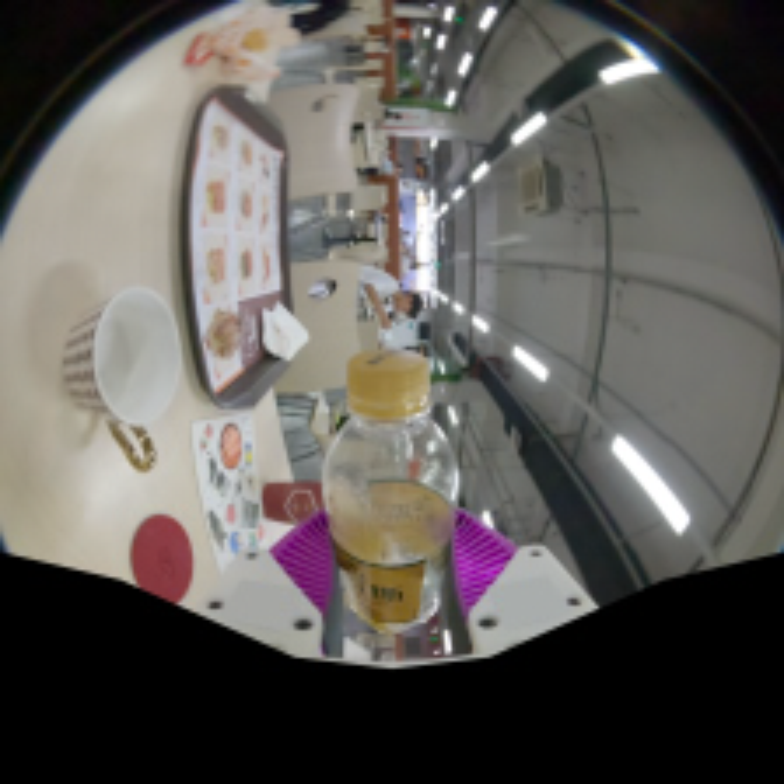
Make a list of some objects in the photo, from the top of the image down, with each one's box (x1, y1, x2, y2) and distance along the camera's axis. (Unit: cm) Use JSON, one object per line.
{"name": "crumpled white napkin", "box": [262, 301, 308, 360], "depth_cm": 45.1}
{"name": "dark red card", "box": [262, 483, 322, 525], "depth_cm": 40.6}

